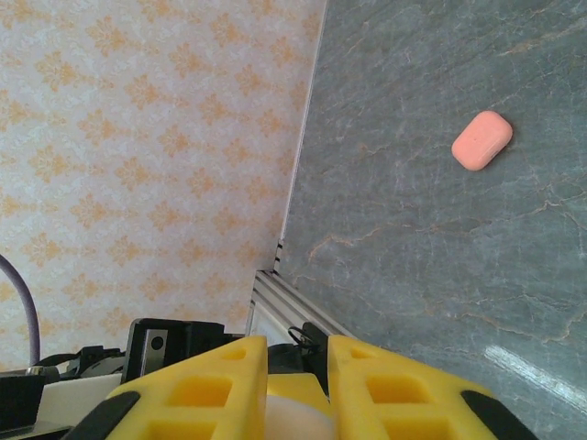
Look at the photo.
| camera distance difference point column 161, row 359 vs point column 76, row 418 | 3.5 cm. |
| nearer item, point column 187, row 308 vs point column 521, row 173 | Point column 521, row 173. |
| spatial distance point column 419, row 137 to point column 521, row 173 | 13.9 cm. |
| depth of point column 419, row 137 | 46.1 cm. |
